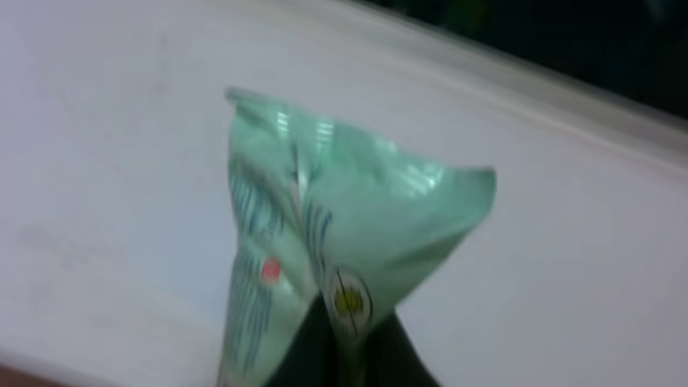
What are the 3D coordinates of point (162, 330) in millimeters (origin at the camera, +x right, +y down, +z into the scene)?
(-154, 116, 316)

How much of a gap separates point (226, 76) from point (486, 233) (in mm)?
201

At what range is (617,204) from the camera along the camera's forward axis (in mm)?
244

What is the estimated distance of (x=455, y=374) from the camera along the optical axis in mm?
307

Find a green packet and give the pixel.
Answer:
[329,203]

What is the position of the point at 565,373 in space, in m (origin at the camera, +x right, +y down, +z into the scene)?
(0.179, 0.145, 0.297)

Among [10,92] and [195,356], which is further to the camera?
[195,356]

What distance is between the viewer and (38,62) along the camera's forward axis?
23.7 cm

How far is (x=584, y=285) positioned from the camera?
26.7cm

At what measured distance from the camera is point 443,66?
234mm

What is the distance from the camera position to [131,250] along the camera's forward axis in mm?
288

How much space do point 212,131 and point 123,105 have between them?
0.061 m

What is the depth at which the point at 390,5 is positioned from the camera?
257 millimetres

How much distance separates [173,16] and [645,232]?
336 millimetres

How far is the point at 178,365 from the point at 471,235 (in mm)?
275

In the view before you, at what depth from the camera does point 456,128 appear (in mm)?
233

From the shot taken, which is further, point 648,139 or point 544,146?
point 648,139
